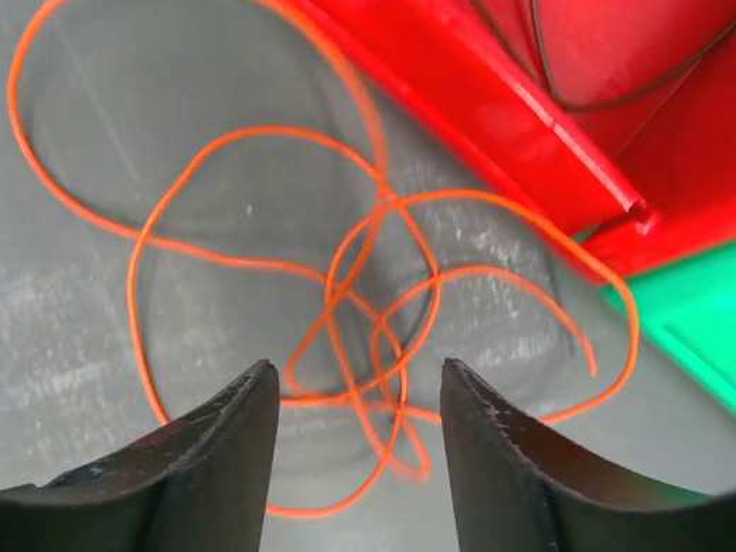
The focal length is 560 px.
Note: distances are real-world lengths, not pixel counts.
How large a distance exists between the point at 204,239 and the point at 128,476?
4.21 inches

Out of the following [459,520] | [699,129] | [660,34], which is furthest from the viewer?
[660,34]

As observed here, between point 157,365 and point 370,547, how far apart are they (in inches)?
3.95

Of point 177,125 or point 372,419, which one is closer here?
point 177,125

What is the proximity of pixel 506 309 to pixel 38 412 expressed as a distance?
0.158 meters

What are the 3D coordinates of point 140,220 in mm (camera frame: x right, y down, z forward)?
(-69, -17, 169)

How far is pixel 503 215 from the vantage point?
0.575 feet

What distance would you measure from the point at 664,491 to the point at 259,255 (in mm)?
133

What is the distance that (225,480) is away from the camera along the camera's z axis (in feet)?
0.291

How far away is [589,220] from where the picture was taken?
0.448ft

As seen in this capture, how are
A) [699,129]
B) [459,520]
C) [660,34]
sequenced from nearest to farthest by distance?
[459,520], [699,129], [660,34]

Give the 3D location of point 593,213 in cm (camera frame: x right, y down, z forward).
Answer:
(5.5, -1.5, 13.4)

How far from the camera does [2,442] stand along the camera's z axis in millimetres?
182

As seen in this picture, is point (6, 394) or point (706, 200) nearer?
point (706, 200)

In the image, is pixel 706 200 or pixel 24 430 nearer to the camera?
pixel 706 200

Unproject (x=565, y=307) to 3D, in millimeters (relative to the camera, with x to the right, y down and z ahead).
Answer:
(66, 11, 183)

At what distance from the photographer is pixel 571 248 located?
14.2 centimetres

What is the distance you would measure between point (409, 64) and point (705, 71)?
0.307 ft

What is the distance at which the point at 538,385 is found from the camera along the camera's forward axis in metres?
0.189

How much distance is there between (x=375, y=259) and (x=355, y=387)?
4.4cm

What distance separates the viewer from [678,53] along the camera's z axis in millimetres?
165

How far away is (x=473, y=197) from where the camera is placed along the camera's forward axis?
173 mm

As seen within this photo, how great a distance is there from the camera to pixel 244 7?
0.158 metres
